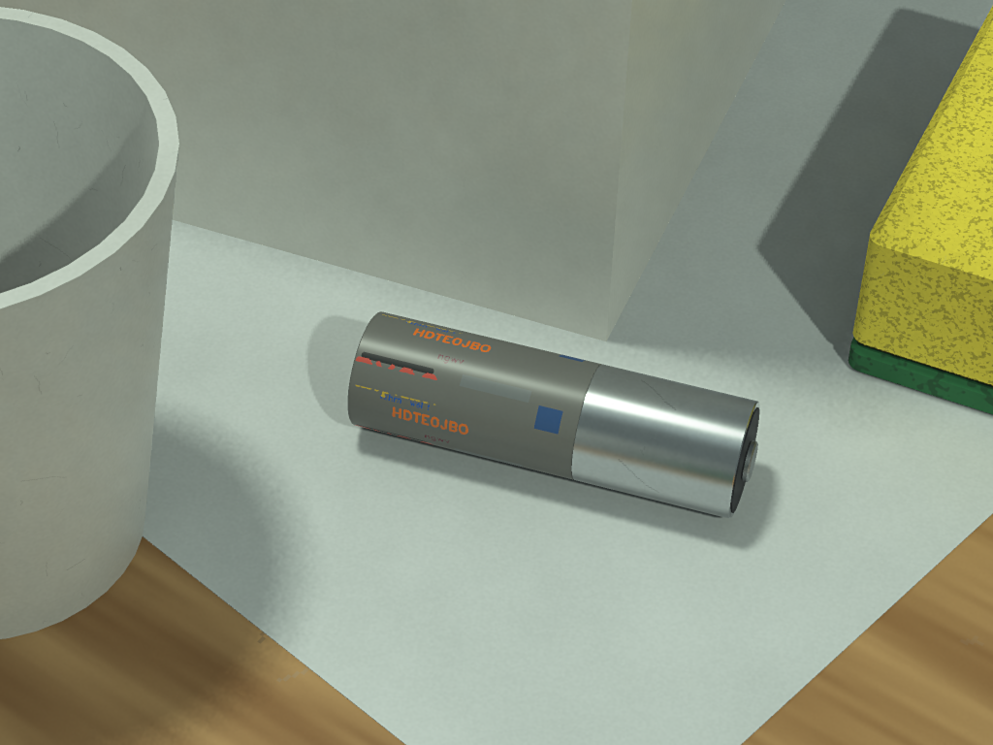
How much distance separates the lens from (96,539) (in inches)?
15.28

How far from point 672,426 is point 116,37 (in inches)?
5.11

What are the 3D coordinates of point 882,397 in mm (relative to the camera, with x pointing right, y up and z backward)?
(71, -5, -440)

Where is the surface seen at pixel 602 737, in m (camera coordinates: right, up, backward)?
(0.017, -0.059, -0.382)

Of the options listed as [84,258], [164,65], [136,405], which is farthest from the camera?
[164,65]

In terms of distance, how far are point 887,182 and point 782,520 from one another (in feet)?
0.323

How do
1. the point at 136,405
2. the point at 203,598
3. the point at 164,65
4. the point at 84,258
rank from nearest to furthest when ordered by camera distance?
the point at 84,258 → the point at 136,405 → the point at 203,598 → the point at 164,65

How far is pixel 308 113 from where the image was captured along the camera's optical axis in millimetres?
439

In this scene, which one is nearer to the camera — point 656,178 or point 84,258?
point 84,258

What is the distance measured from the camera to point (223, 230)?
0.468 metres

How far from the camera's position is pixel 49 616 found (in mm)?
394

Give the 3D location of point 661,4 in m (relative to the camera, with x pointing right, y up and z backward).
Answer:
(0.029, 0.064, -0.417)

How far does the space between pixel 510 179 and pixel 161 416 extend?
7.7cm

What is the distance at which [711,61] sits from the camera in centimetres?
47.1

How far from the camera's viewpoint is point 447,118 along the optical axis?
428 millimetres

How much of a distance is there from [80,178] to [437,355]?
69 millimetres

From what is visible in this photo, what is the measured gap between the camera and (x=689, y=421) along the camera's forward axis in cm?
40.6

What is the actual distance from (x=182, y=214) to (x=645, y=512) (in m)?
0.116

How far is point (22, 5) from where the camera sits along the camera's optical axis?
449mm

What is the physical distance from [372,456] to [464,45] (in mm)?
75

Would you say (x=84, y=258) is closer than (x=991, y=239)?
Yes

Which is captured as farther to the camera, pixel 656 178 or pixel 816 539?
pixel 656 178

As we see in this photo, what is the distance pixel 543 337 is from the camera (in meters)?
0.450
